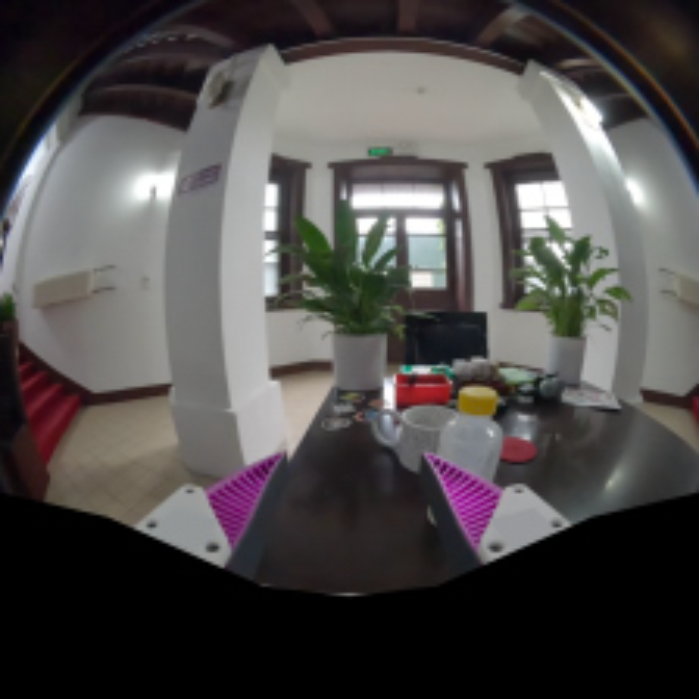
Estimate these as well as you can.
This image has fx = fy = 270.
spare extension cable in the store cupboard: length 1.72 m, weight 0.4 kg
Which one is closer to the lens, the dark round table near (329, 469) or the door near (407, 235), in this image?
It's the dark round table.
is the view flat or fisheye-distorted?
fisheye-distorted
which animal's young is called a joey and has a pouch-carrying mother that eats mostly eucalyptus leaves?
That's the koala.
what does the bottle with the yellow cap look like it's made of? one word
Plastic
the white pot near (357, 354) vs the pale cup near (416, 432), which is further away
The white pot is the more distant one.
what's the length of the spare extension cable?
The spare extension cable is 1.72 m long.
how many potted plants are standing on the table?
two
